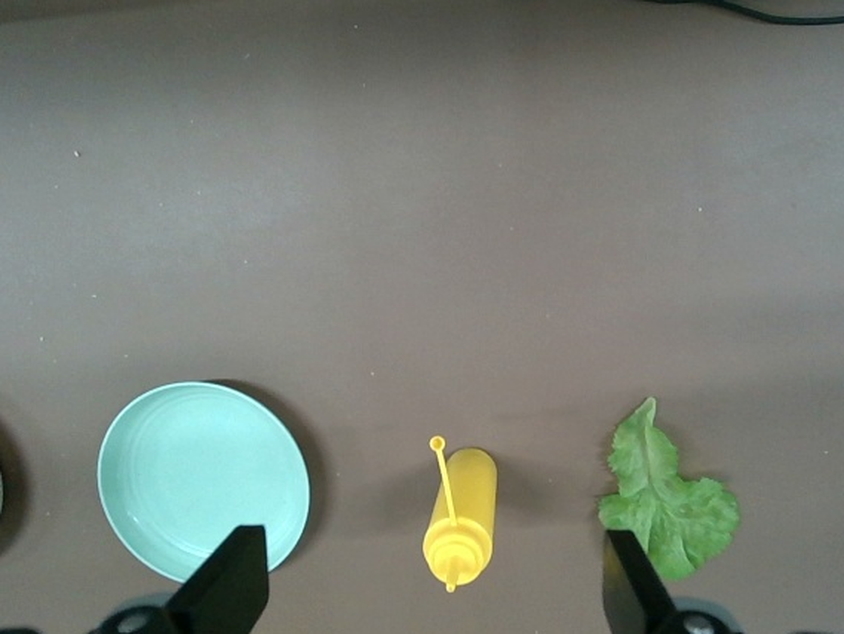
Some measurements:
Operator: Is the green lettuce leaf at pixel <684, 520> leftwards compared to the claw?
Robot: No.
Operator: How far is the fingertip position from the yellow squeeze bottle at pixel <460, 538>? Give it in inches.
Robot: 9.2 inches.
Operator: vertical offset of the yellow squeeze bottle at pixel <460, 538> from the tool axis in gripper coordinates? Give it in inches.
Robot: 4.0 inches down.
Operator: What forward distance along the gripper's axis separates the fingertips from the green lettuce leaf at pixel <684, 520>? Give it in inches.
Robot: 13.2 inches.
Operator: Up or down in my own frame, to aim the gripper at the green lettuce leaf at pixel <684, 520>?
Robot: Down.
